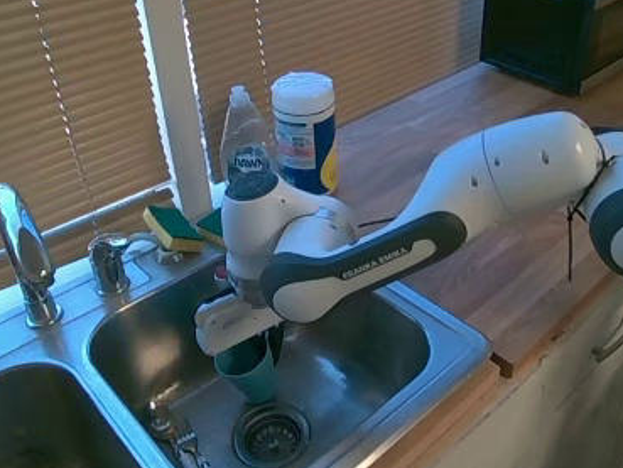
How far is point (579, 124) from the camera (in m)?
0.740
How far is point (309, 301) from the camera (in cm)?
79.1
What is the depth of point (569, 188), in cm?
74.3
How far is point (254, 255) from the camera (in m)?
0.884
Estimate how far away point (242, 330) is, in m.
0.967
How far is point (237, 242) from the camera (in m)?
0.876
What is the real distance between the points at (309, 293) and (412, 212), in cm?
15.3
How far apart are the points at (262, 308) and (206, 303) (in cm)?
8.9
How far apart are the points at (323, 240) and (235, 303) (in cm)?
19.3
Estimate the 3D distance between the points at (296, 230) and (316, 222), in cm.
2.8
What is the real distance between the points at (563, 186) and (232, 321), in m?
0.493
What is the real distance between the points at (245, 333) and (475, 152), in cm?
44.5
